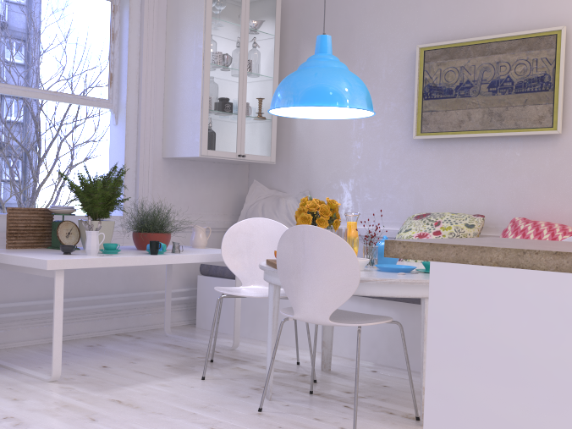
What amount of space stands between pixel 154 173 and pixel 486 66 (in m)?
2.36

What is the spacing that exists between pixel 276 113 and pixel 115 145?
5.37 ft

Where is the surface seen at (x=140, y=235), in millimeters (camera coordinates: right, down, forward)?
(-873, 126, 4444)

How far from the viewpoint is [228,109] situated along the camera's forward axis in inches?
212

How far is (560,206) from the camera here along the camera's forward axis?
4.57 meters

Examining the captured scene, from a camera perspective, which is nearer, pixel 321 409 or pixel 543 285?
pixel 543 285

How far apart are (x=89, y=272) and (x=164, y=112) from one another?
4.24ft

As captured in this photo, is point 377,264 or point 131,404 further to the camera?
point 377,264

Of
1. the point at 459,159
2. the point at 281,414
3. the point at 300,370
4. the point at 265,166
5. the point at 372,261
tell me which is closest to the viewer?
the point at 281,414

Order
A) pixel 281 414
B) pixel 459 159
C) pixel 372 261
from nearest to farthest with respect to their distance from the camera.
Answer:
1. pixel 281 414
2. pixel 372 261
3. pixel 459 159

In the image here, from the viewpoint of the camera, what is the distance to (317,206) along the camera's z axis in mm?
3688

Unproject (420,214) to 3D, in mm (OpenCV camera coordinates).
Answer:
(874, 0, 4943)

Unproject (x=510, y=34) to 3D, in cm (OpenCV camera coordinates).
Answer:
(137, -110, 471)

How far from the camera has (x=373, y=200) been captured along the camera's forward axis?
17.7ft

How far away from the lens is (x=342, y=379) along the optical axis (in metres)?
4.03

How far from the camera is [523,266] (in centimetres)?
172

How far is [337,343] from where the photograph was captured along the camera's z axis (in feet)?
15.3

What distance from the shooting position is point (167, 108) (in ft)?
17.7

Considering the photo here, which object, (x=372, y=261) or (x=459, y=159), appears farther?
(x=459, y=159)

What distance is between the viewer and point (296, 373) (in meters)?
4.12

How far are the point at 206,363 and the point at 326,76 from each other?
62.6 inches

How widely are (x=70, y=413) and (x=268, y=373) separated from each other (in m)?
0.87

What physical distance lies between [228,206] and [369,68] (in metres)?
1.54
